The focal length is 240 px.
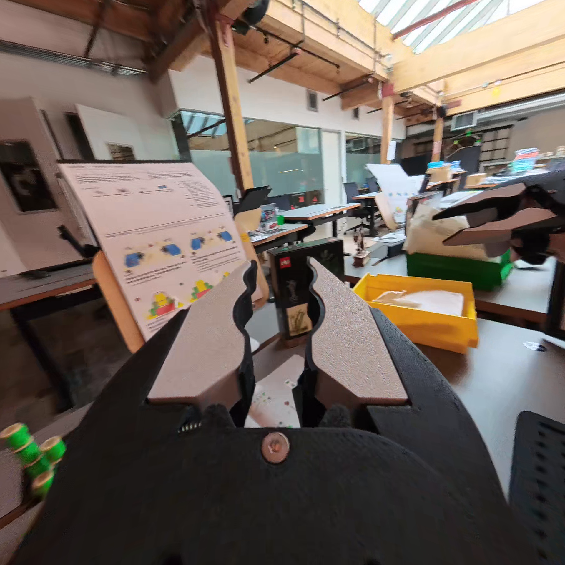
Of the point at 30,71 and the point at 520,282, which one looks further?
the point at 30,71

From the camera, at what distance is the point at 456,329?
530mm

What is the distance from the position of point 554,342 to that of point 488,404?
0.298 m

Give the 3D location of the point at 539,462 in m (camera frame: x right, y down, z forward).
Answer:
(0.351, 0.246, 0.324)

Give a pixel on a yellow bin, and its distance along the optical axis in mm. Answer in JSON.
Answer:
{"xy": [422, 308], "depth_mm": 605}

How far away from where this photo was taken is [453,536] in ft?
0.128

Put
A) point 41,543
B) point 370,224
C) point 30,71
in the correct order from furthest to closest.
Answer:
point 370,224 → point 30,71 → point 41,543

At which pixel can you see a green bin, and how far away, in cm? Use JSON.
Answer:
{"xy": [452, 269], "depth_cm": 81.0}

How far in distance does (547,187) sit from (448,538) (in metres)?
0.404

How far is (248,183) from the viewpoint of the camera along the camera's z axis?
128.73 inches

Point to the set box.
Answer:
(305,275)

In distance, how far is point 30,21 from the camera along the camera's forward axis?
2698mm

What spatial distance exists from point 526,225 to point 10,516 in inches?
31.43

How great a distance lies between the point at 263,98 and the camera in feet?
14.994

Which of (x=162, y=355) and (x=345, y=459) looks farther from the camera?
(x=162, y=355)

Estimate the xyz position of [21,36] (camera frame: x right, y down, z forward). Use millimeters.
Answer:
(-2950, -2784, 2681)

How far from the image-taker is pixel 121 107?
3588 millimetres

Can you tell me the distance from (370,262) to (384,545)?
1.188m

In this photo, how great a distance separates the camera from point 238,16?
2604mm

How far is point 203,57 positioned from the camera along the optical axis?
12.169 ft
